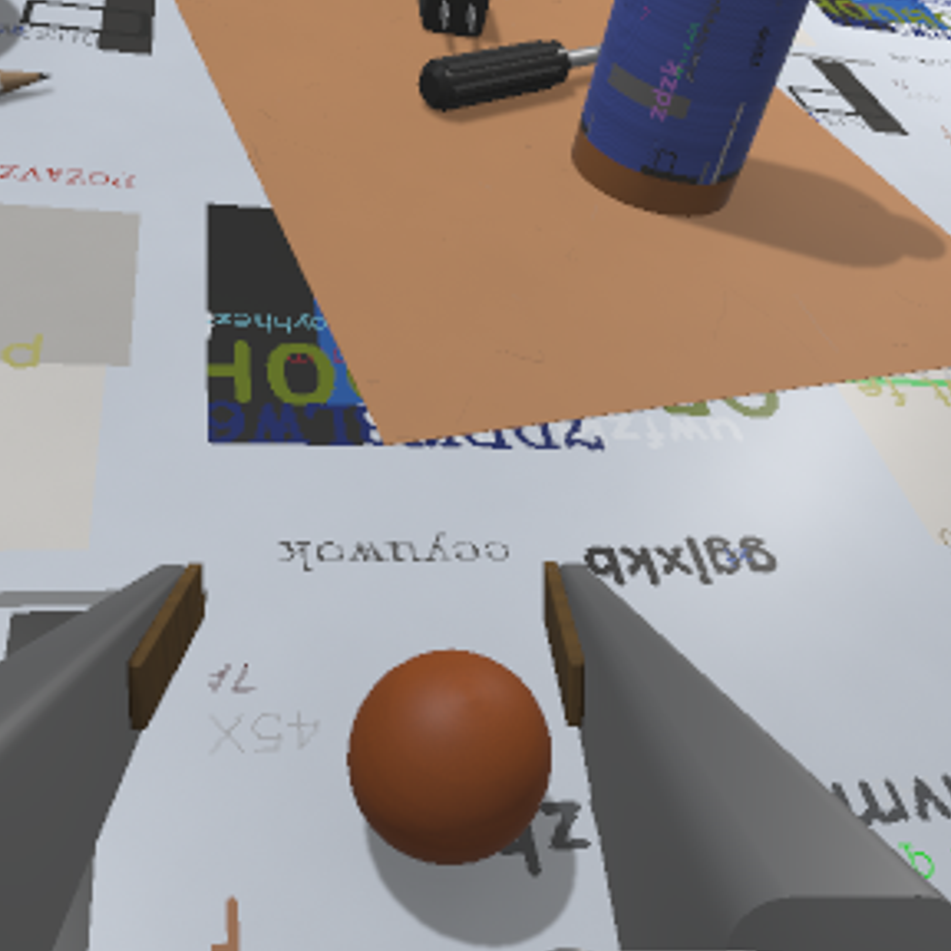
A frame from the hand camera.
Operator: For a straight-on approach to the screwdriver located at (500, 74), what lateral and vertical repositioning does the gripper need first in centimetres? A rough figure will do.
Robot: Right by 4 centimetres and up by 10 centimetres.
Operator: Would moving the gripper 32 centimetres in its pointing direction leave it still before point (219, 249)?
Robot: Nope.
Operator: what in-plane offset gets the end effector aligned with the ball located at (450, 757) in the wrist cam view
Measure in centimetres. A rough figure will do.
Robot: Right by 1 centimetre and down by 4 centimetres.
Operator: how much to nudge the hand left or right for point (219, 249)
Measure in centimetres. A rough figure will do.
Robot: Left by 6 centimetres.
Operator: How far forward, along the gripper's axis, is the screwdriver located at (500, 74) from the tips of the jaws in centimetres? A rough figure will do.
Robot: 33 centimetres.
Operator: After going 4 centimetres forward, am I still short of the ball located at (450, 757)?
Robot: Nope.
